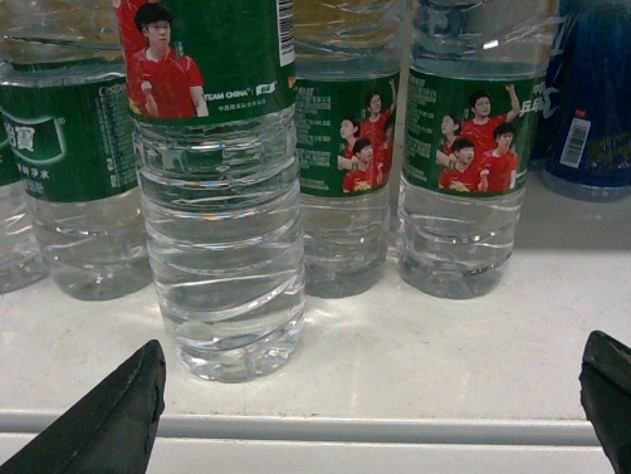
What's the range from the camera to the point at (543,415) (centimeters)? Use a full sentence. The range from the camera to the point at (543,415) is 20.3 cm.
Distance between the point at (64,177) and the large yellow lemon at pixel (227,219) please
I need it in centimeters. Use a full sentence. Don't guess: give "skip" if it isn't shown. skip
Give me the depth of the point at (362,159). I need it in centimeters. Use a full sentence. The point at (362,159) lies at roughly 23.2 cm from the camera.
